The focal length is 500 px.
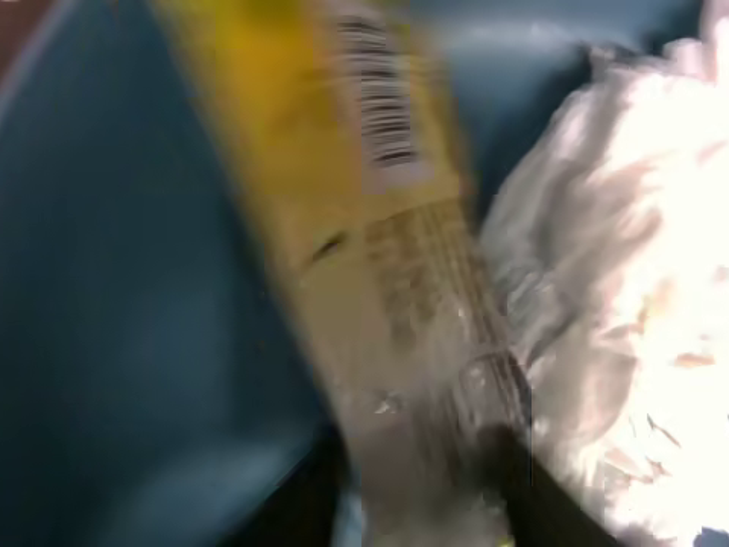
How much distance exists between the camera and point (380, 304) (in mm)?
79

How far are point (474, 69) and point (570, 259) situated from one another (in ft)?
0.17

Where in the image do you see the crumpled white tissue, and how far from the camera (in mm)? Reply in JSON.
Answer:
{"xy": [653, 274], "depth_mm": 99}

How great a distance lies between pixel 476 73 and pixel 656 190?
50mm

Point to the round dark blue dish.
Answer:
(108, 335)

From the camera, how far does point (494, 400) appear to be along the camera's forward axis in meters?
0.08

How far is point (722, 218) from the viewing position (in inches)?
3.91

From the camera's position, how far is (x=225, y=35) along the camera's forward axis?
0.08 meters

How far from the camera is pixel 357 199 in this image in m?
0.08

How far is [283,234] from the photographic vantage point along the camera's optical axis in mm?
79

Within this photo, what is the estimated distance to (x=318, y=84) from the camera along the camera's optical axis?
0.260 ft

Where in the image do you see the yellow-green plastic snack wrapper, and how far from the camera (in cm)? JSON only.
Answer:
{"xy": [381, 228], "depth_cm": 7.9}

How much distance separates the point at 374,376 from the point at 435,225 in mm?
26

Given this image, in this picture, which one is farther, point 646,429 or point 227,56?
point 646,429

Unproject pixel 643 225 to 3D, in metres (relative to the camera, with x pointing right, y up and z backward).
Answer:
(0.059, 0.010, -0.099)

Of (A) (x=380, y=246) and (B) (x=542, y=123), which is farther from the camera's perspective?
(B) (x=542, y=123)

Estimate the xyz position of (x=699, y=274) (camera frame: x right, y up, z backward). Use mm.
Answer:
(72, 0, -99)

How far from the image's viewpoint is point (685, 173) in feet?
0.33

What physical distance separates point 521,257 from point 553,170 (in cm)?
2.1
